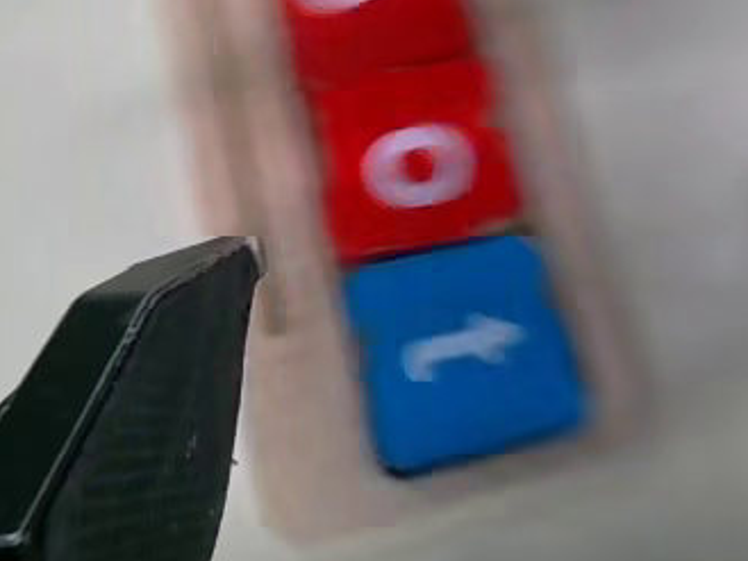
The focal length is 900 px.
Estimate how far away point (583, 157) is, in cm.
17.3
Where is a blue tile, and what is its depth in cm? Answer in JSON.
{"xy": [471, 375], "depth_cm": 14.9}
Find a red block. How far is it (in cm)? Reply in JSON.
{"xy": [417, 153], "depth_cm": 16.0}
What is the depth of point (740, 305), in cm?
16.5
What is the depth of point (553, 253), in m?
0.17
